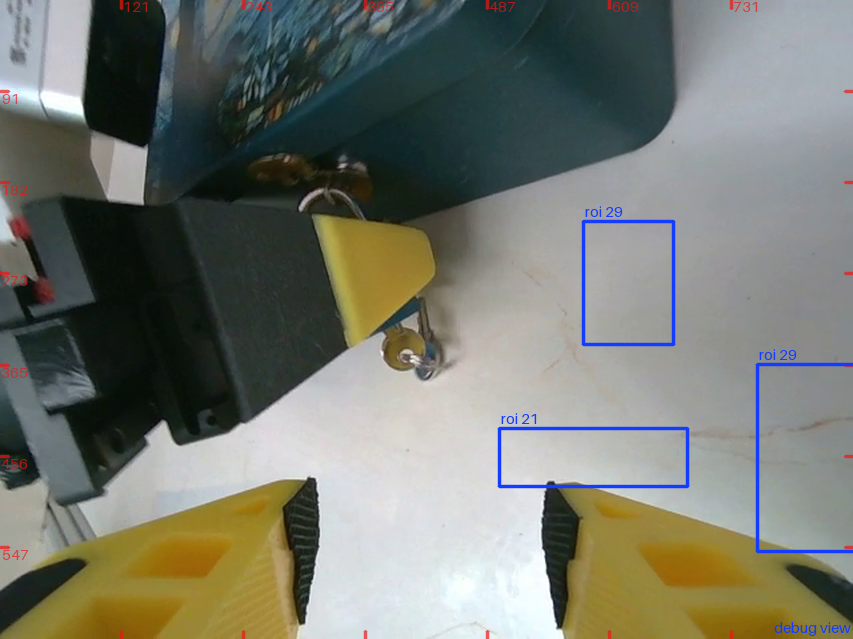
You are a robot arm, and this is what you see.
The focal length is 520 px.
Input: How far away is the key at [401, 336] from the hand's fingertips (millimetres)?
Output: about 82 mm
